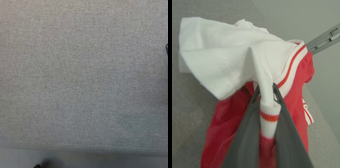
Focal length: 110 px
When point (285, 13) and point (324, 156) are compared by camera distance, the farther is point (285, 13).
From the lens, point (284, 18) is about 491 millimetres away.
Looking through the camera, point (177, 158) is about 95 millimetres away.
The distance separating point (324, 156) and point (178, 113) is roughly 238 millimetres.
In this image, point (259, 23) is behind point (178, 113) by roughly 148 millimetres.
